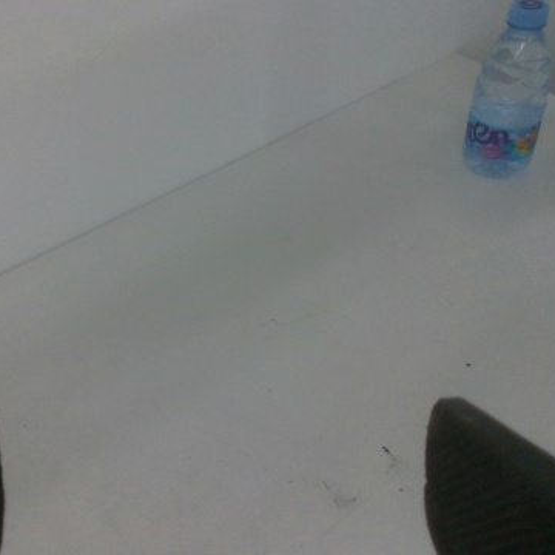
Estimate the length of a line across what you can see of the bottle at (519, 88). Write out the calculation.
Real size ≈ 6.5 cm
Opposite edges: (476, 78), (548, 96)
Size in pixels = sqrt((548 - 476)^2 + (96 - 78)^2) = 74 px
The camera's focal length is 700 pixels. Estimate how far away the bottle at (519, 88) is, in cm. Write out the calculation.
Distance = focal length * real size / size in pixels = 700 * 6.5 / 74 = 61.5 cm
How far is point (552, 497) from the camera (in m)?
0.084
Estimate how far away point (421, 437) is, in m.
0.486
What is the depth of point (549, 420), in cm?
48.3
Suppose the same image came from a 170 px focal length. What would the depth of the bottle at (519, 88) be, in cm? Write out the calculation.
Distance = focal length * real size / size in pixels = 170 * 6.5 / 74 = 14.9 cm
